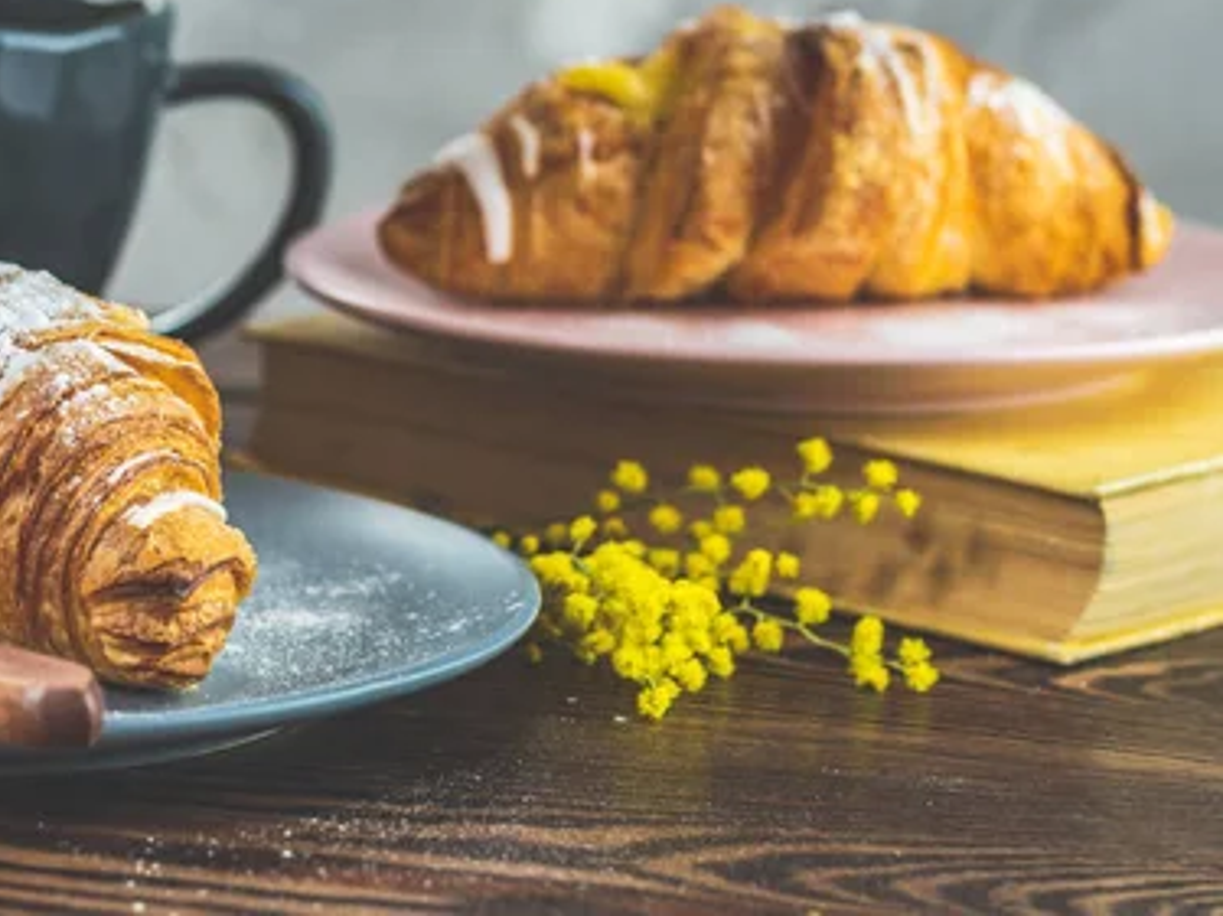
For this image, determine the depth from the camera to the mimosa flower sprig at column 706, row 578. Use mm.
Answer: 729
